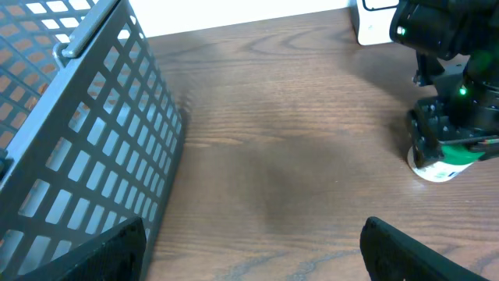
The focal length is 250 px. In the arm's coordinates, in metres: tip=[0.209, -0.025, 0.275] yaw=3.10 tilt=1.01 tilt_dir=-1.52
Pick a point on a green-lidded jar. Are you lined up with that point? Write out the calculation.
Green-lidded jar: at (442, 171)
Where the gripper would land if lowered straight down: (281, 277)
Offset right in the image ≈ 0.219 m
Offset up in the image ≈ 0.117 m
Image right, in the arm's axes = (cos(yaw), sin(yaw)) = (cos(3.10), sin(3.10)) = (-0.999, 0.042)
Image up, in the arm's axes = (-sin(yaw), cos(yaw)) = (-0.042, -0.999)
Move = offset right · image right + offset up · image up = 0.219 · (-0.999, 0.042) + 0.117 · (-0.042, -0.999) = (-0.224, -0.108) m
Goal = tip + move = (0.209, -0.025) + (-0.224, -0.108) = (-0.015, -0.133) m
Length of the move = √((-0.224)² + (-0.108)²) = 0.249 m
Lined up (within 0.02 m)? 0.249 ≥ 0.02, so no
